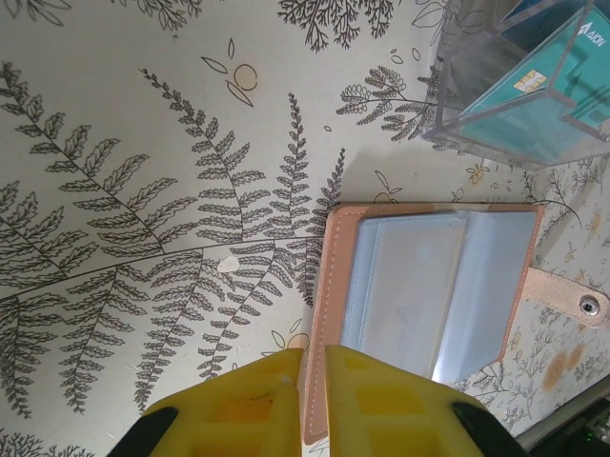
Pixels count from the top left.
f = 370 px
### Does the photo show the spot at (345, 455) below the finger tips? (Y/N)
Y

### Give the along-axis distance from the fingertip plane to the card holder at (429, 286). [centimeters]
around 7.2 centimeters

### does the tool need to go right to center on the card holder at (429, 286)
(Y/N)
Y

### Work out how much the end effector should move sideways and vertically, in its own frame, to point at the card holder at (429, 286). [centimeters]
right 5.3 centimeters / down 2.5 centimeters

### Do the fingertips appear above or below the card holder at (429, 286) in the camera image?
below

